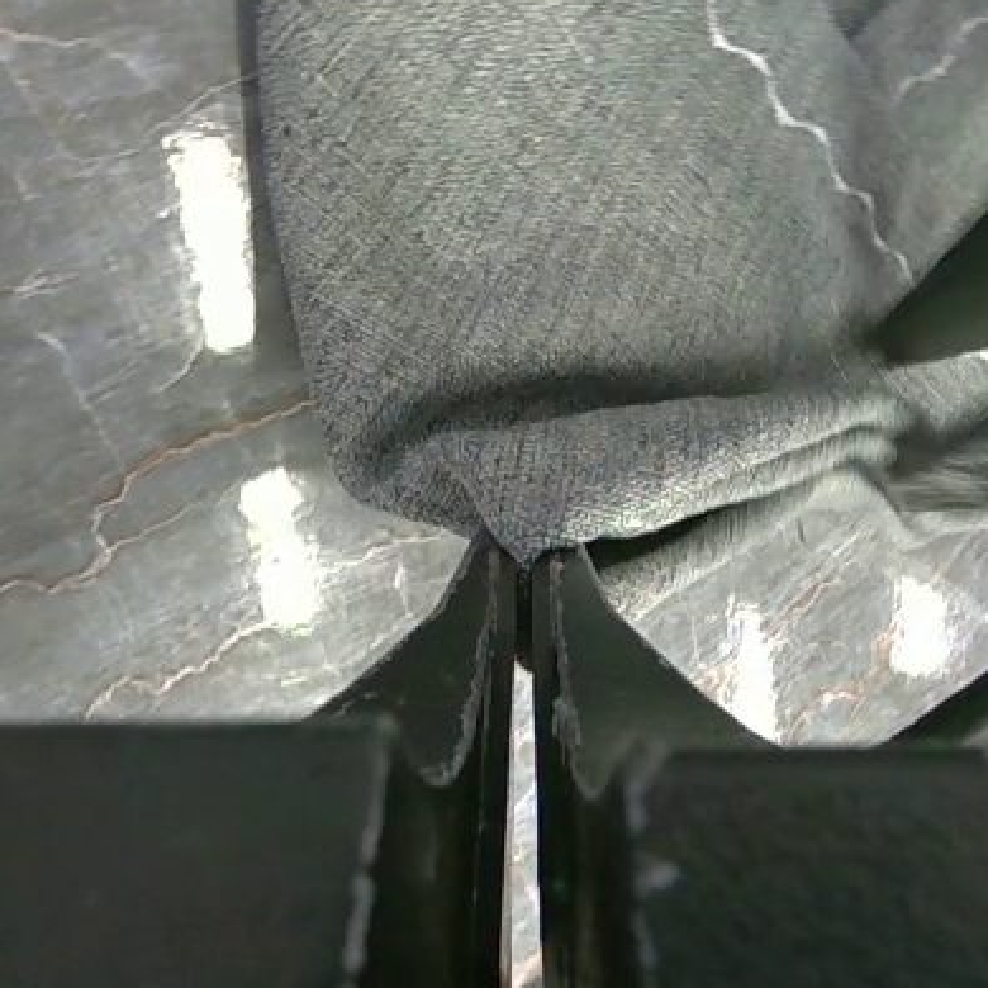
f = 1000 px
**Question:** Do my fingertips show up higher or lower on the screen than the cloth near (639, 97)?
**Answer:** Lower

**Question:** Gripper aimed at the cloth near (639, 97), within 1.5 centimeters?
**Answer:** No

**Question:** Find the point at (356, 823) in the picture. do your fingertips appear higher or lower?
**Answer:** Higher

